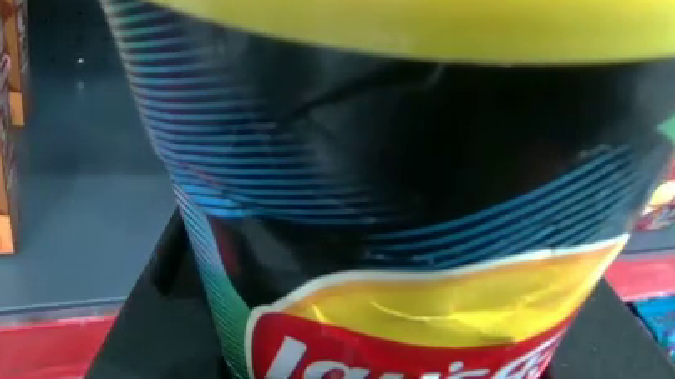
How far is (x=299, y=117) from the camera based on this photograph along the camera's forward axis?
0.148 feet

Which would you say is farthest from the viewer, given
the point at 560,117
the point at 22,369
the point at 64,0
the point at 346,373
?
the point at 64,0

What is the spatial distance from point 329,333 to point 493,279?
0.02 meters

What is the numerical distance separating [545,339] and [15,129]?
45.8 centimetres

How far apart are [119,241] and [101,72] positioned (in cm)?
20.7

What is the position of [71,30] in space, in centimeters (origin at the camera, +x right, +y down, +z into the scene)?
(-24.2, -14.4, 48.1)

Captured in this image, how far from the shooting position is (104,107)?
1.536 ft

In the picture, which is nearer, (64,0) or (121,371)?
(121,371)

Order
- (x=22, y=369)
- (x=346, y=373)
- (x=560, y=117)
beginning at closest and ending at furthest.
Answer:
(x=560, y=117) → (x=346, y=373) → (x=22, y=369)

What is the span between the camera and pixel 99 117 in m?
0.46

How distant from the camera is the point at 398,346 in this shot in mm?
63

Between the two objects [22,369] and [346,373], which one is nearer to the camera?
[346,373]

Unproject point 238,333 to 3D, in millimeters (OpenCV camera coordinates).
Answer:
(-13, 18, 71)

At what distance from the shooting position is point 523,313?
0.06m

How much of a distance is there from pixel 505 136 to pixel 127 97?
1.614 ft

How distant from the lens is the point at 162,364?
0.256 feet

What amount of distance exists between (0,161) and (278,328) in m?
0.29

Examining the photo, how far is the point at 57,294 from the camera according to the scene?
331 mm

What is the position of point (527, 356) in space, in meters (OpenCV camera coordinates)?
(0.022, 0.020, 0.069)

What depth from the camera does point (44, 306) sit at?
12.74 inches

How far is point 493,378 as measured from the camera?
0.227 feet

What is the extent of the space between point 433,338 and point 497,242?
0.01 m

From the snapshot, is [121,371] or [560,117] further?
[121,371]
